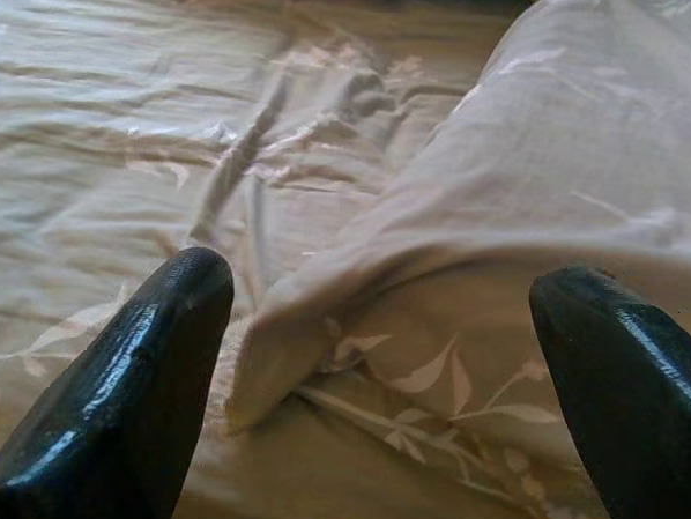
Does point 466,454 fall at a range of less than 100 millimeters from the camera?
Answer: No.
Is point 218,59 nearer than 900 millimeters to the camera or not?
Answer: Yes.
Which of these is closer to the viewer: point 284,82 or point 446,360?
Answer: Point 446,360.
